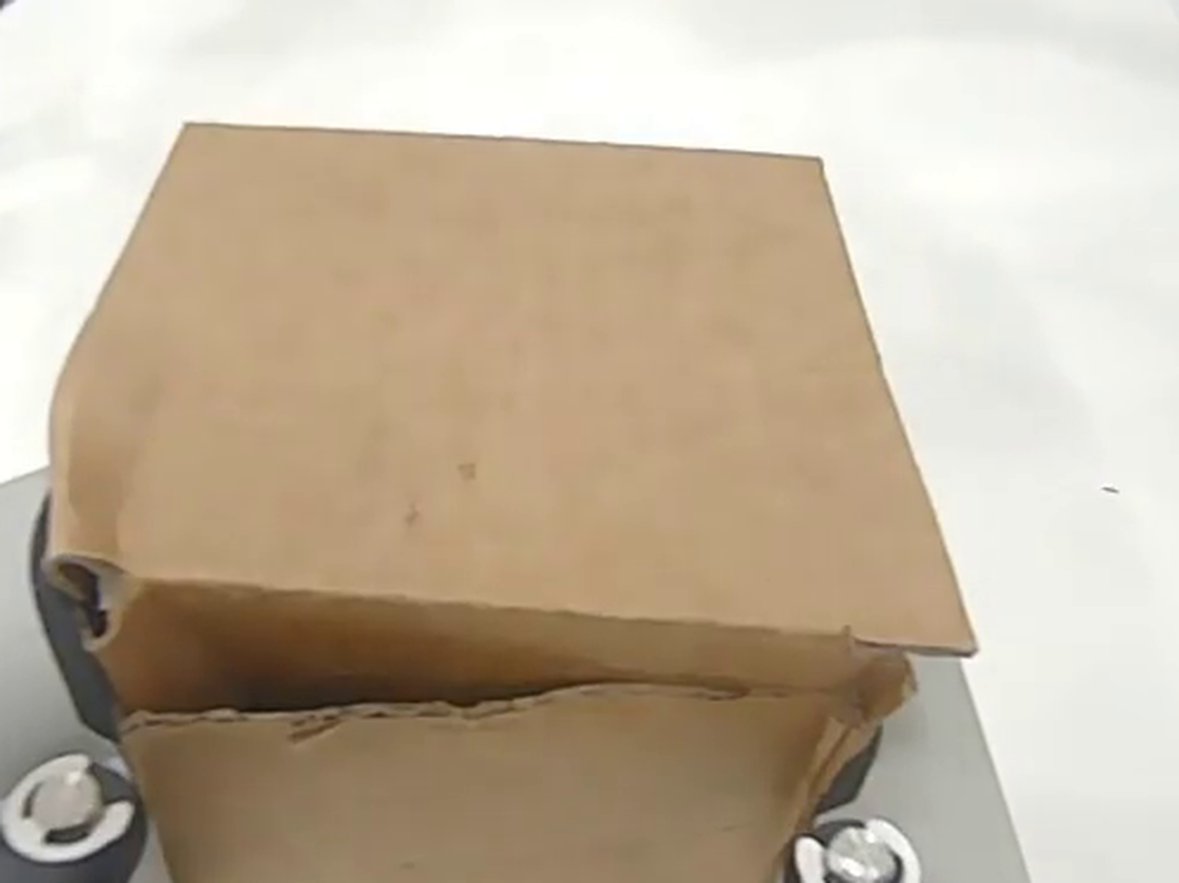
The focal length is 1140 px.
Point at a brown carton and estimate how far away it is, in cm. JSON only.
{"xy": [488, 503], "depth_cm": 10.0}
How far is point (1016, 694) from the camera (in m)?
0.26
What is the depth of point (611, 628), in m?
0.09
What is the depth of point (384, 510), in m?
0.10
